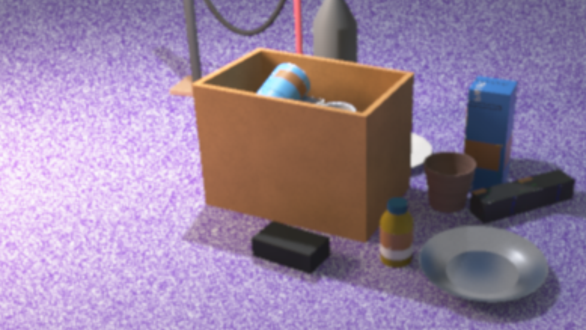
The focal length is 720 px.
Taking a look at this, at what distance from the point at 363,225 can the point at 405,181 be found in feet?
0.576

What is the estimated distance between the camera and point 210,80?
119.6 centimetres

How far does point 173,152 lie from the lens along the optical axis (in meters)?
1.456

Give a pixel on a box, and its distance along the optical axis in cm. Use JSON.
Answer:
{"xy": [521, 196], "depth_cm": 116.9}

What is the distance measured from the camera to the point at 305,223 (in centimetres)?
118.2

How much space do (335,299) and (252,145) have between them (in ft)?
0.953

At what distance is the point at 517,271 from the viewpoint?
3.405 ft

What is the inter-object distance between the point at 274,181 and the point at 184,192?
0.702 ft

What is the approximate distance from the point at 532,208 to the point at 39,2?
6.099 feet

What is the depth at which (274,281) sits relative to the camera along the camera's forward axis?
42.04 inches

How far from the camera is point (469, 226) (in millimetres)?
1120

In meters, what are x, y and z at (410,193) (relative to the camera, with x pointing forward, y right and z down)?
(1.268, 0.209, 0.052)

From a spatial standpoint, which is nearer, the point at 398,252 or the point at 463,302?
the point at 463,302

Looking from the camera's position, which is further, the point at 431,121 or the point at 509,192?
the point at 431,121

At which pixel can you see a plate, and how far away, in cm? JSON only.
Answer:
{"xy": [482, 264], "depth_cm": 106.1}

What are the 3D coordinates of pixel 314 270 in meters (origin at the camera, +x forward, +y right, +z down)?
(1.078, 0.033, 0.157)

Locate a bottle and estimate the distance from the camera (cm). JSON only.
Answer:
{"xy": [396, 234], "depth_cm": 104.6}

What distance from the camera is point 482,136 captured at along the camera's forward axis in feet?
3.930

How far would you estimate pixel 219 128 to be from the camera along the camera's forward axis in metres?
1.183

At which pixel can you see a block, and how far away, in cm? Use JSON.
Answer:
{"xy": [291, 247], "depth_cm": 107.8}
